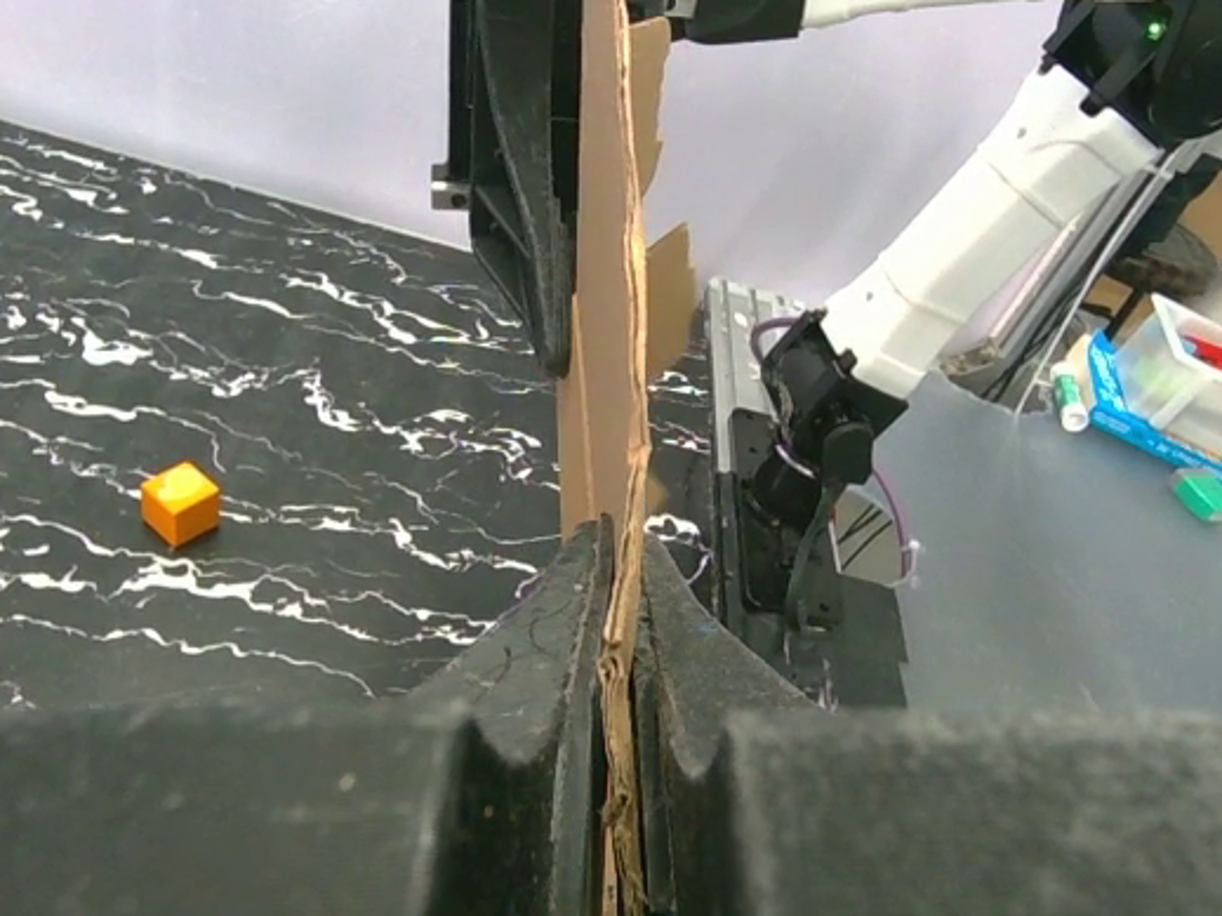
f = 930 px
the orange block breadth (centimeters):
4
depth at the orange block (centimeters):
49
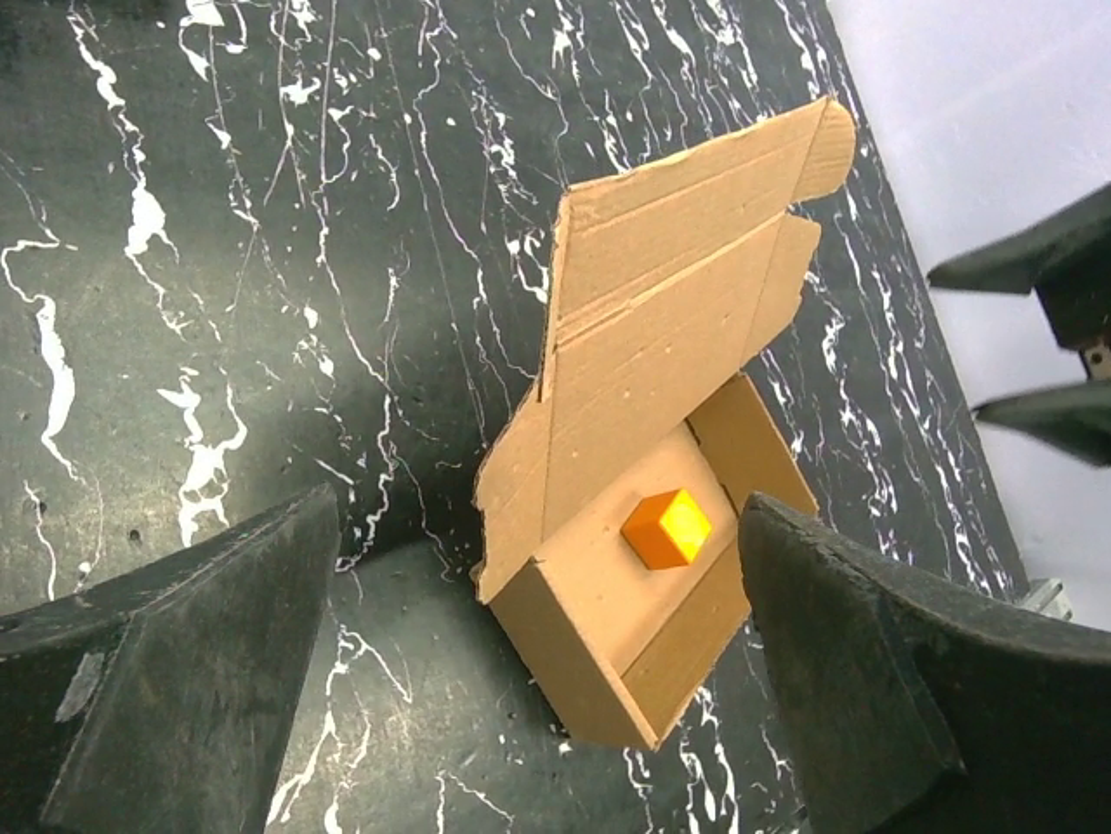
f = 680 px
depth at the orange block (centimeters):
33
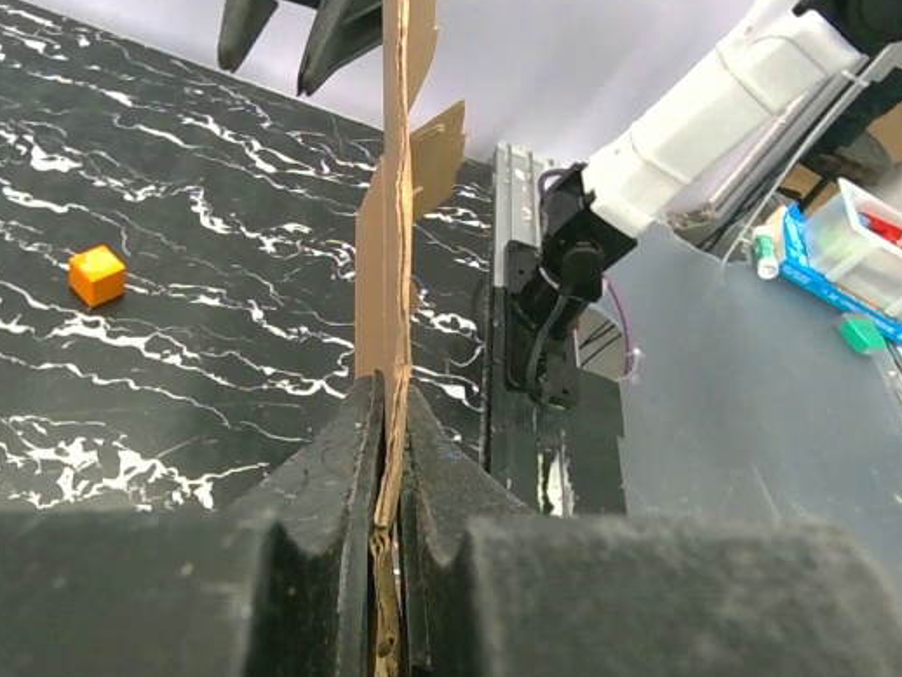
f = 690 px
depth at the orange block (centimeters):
49
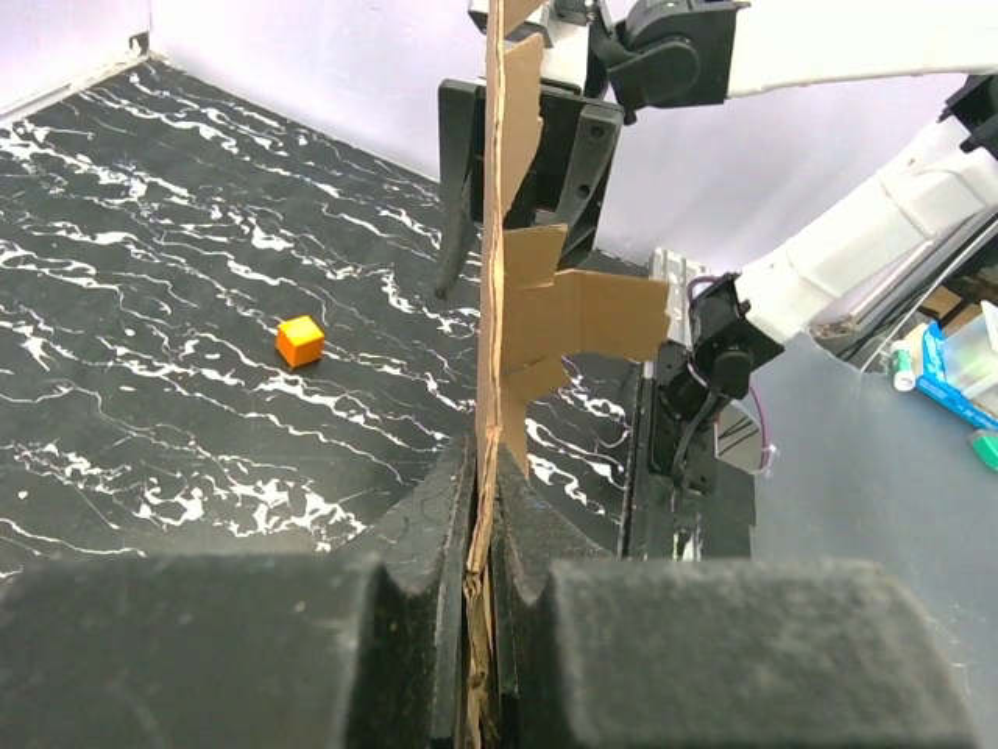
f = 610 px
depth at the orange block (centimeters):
51
